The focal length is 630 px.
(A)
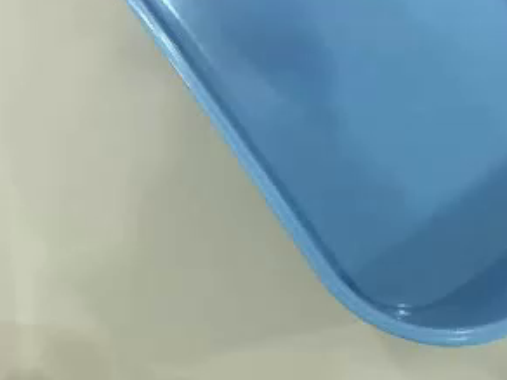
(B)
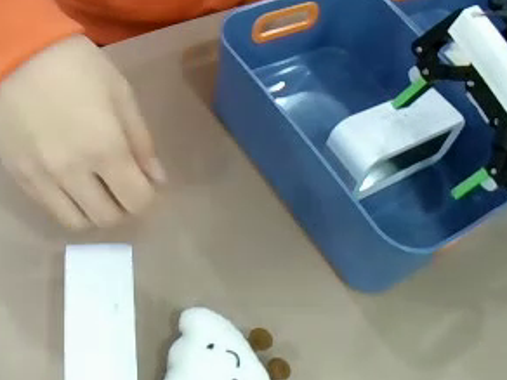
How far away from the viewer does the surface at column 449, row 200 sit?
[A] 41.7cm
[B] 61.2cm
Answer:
[B]
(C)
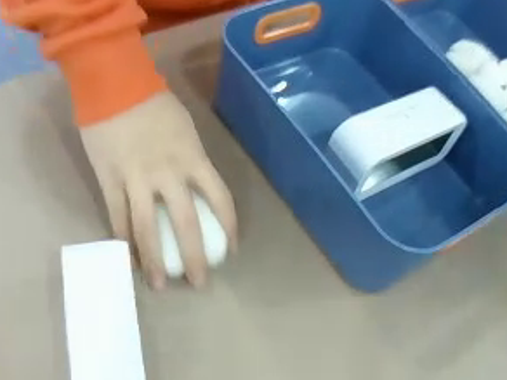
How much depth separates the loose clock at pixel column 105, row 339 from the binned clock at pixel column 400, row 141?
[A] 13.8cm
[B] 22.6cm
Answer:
[A]
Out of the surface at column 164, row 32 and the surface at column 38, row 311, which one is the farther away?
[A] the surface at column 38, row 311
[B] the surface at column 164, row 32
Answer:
[B]
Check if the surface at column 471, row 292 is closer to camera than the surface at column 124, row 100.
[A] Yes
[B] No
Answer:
[B]
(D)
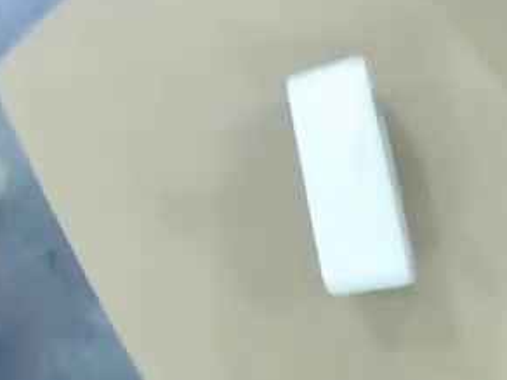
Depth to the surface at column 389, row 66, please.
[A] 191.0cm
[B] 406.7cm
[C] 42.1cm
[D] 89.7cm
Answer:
[C]
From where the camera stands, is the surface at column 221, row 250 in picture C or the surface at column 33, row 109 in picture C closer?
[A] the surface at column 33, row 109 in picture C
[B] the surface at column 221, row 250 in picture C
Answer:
[B]
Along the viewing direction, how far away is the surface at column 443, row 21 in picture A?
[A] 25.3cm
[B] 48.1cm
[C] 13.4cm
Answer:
[A]
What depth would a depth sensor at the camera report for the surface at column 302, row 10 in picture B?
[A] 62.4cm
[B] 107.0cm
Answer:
[A]
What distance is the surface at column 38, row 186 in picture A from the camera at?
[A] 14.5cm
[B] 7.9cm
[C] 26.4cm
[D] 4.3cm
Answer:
[C]
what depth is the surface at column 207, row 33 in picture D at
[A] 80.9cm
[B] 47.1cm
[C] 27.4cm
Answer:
[B]
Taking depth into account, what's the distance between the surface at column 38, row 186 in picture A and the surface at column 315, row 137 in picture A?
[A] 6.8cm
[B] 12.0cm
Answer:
[B]
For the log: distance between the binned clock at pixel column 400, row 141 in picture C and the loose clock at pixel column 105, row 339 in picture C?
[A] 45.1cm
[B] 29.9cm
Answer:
[B]
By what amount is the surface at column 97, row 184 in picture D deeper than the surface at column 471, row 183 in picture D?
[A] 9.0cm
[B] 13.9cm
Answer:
[A]
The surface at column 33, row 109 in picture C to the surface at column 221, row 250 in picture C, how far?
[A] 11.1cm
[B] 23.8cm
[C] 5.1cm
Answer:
[B]
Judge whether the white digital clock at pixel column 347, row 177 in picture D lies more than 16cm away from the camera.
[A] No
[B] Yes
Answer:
[B]
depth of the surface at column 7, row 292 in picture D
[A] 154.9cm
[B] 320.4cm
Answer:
[A]
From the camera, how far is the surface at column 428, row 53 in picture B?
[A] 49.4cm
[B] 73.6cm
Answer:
[A]
